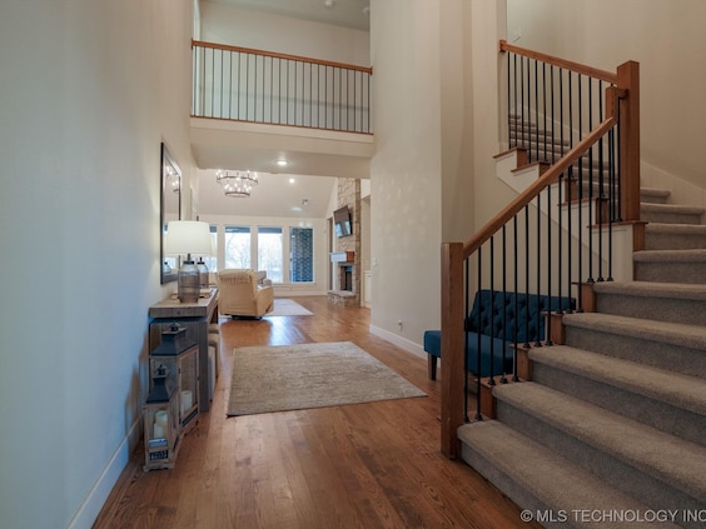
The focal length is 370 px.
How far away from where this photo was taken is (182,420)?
7.49 feet

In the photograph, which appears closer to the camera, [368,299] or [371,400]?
[371,400]

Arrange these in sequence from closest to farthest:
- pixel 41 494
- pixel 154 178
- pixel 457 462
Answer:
pixel 41 494, pixel 457 462, pixel 154 178

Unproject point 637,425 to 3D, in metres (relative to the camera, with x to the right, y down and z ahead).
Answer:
(1.21, 0.69, 1.60)

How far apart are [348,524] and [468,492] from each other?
611mm

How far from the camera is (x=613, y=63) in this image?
3948 mm

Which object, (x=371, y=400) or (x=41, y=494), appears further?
(x=371, y=400)

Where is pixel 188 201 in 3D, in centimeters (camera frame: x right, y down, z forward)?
(-213, -81, 479)

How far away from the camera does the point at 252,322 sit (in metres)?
6.84

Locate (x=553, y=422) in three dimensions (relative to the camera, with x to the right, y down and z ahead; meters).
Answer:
(0.93, 0.73, 1.73)

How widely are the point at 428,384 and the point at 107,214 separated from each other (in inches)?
108

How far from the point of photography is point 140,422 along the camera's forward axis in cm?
233

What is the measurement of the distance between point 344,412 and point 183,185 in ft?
10.3

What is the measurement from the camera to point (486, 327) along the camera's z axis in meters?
3.43

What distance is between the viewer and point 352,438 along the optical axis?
2.32 meters

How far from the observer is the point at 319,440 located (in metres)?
2.29

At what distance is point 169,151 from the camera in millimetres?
3270

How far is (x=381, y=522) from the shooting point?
158 centimetres

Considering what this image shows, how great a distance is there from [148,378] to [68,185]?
155 centimetres

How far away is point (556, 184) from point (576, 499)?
93.7 inches

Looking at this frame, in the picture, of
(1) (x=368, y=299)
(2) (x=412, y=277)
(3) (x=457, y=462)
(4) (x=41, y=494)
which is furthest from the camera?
(1) (x=368, y=299)

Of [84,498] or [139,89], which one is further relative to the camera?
[139,89]

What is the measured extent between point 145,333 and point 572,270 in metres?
3.18
